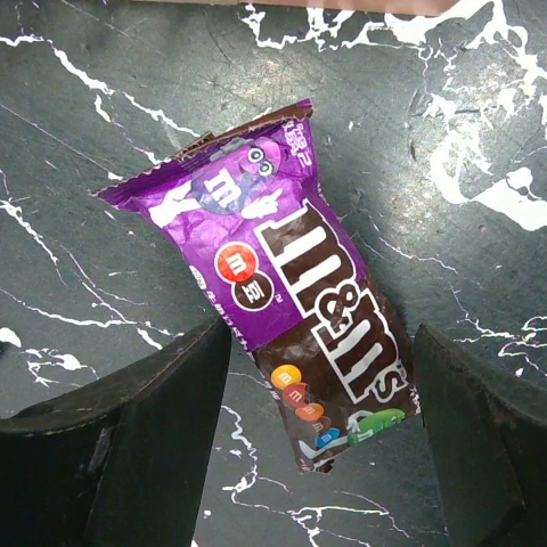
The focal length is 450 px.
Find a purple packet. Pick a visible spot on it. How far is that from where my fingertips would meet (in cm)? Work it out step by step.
Where the fingertips would meet: pixel (318, 333), depth: about 14.9 cm
Purple packet: pixel (266, 247), depth: about 12.2 cm
Forward = object depth - fingertip depth = 12.2 - 14.9 = -2.7 cm
Right of the fingertips: about -1.4 cm
Down from the fingertips: about -2.7 cm
Total distance = sqrt(forward^2 + right^2 + down^2) = sqrt((-2.7)^2 + (-1.4)^2 + (-2.7)^2) = 4.1 cm
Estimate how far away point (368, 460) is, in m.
0.178
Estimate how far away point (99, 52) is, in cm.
13.0
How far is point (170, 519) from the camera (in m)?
0.094
